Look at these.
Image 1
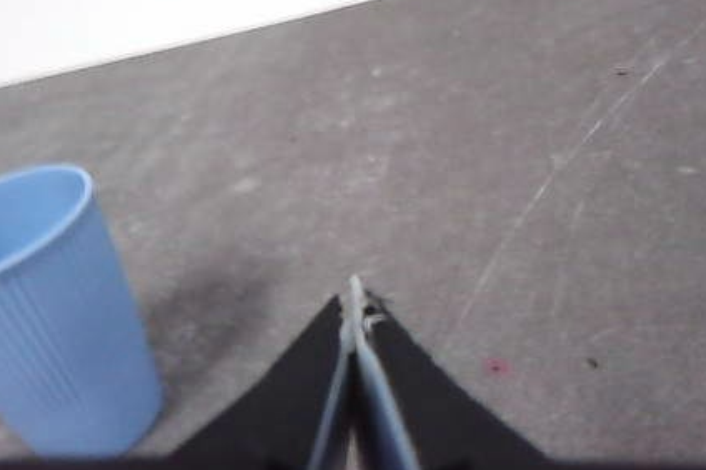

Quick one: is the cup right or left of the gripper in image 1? left
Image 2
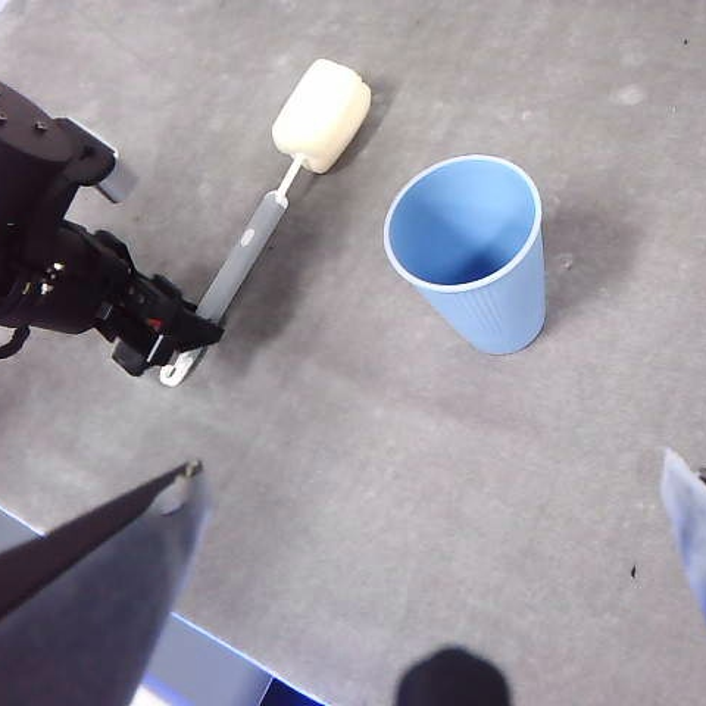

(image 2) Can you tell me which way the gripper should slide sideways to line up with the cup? right
